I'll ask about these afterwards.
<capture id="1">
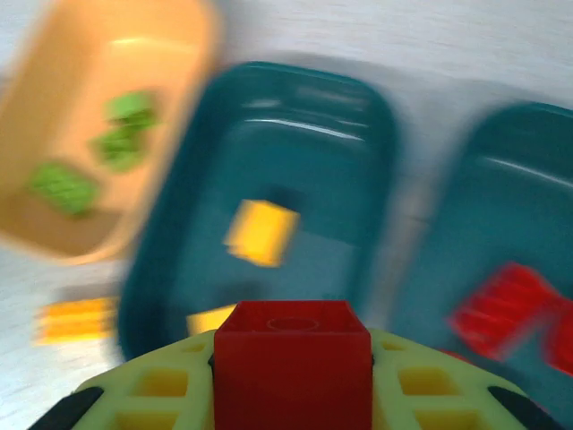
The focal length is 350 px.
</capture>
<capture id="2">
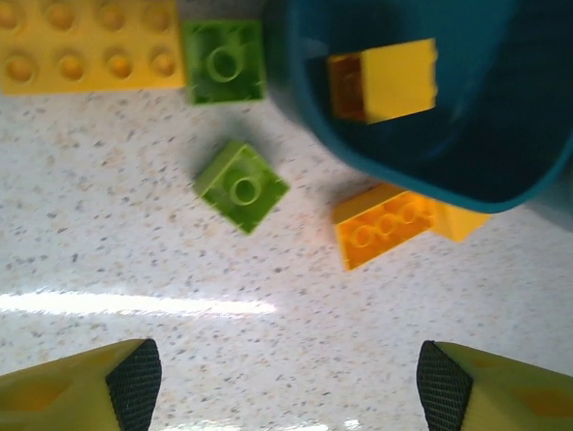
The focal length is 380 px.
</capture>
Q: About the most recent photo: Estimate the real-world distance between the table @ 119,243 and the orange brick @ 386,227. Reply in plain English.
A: The table @ 119,243 and the orange brick @ 386,227 sit about 14.1 centimeters from each other.
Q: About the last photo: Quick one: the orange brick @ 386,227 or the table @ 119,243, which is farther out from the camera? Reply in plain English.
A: Between the table @ 119,243 and the orange brick @ 386,227, the object deeper in the scene is the orange brick.
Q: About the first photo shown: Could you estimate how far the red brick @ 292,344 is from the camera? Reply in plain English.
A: Along the camera's viewing axis, the red brick @ 292,344 is 6.3 centimeters out.
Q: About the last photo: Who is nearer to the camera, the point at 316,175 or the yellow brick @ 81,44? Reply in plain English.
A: The nearer to the camera, of the point at 316,175 and the yellow brick @ 81,44, is the yellow brick @ 81,44.
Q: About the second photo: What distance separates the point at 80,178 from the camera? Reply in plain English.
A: The point at 80,178 appears at a camera distance of 16.2 centimeters.
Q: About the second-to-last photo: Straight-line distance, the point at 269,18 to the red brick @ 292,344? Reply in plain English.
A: Measured point to point, the point at 269,18 and the red brick @ 292,344 are 37.4 centimeters apart.
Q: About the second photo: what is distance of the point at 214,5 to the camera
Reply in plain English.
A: The photo places the point at 214,5 at a depth of 16.4 centimeters.
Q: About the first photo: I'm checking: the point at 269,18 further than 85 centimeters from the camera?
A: No
